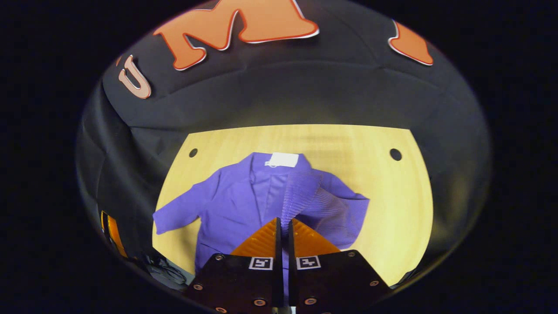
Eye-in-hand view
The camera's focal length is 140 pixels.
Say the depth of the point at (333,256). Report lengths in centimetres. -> Approx. 6.1 cm
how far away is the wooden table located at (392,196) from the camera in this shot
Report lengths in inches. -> Approx. 11.9 in
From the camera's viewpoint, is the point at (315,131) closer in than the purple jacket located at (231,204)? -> Nope
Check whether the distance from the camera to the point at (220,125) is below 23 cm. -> Nope
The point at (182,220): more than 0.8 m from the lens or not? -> Nope
